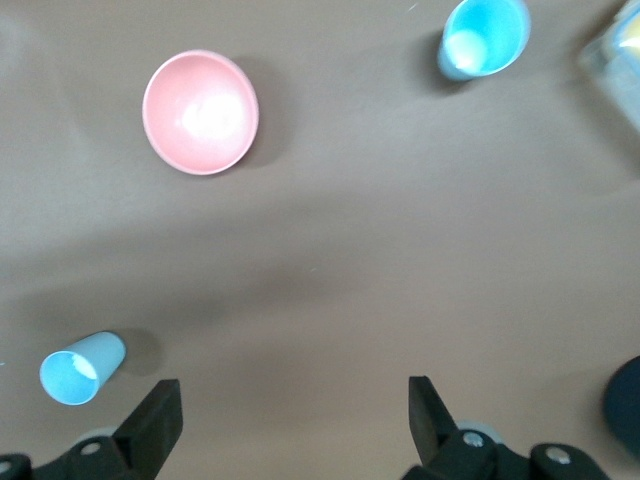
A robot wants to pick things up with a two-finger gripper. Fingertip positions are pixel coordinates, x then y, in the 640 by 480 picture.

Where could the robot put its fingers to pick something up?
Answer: [[61, 341], [107, 391]]

